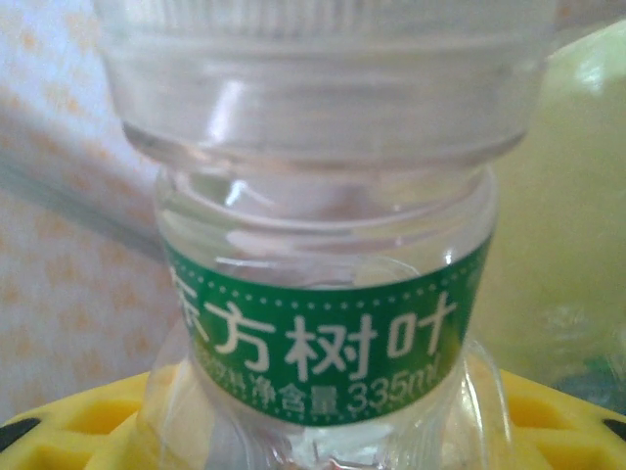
distance from camera to point [108, 127]: 0.53 m.
depth of point [518, 167]: 0.27 m.
Euclidean distance point [98, 154] to point [108, 127]: 0.08 m.
farther from camera (point [132, 246] vs point [511, 187]): Point [132, 246].
